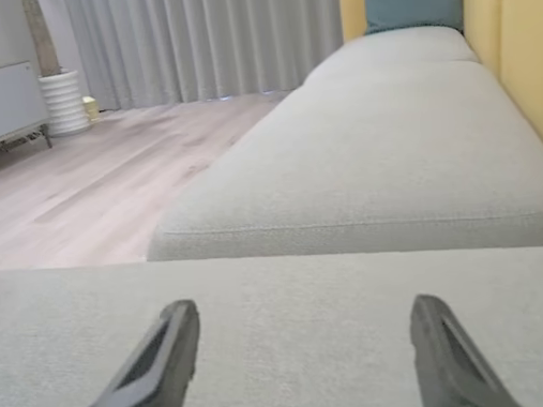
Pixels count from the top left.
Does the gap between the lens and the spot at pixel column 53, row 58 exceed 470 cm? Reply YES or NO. NO
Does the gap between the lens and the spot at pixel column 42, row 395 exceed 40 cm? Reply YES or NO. NO
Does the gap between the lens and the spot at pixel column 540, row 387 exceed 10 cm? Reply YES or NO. YES
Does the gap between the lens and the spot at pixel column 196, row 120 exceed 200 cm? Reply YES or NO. YES
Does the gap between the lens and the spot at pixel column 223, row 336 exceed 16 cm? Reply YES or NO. YES
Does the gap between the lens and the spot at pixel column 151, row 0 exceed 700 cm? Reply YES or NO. NO
